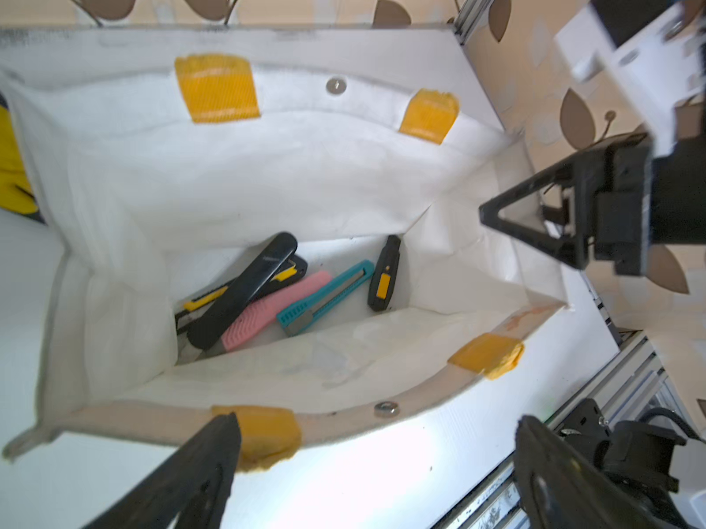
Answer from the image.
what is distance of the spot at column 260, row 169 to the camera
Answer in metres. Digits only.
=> 0.25
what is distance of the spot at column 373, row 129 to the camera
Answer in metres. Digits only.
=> 0.22
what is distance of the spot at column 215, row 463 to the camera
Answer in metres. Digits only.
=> 0.09
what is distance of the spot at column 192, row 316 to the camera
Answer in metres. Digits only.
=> 0.33
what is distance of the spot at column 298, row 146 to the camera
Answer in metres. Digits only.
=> 0.24
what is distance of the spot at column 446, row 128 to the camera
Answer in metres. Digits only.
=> 0.22
